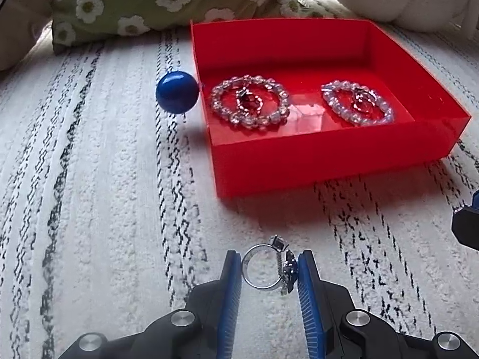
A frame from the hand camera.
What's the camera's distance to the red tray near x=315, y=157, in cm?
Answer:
Close to 18.6 centimetres.
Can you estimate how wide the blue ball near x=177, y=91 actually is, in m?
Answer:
0.033 metres, roughly.
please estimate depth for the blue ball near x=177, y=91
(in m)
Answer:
That's 0.211 metres.
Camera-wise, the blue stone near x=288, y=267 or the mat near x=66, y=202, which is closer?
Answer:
Going with the blue stone.
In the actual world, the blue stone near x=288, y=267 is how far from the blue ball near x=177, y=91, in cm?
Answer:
Close to 15.5 centimetres.
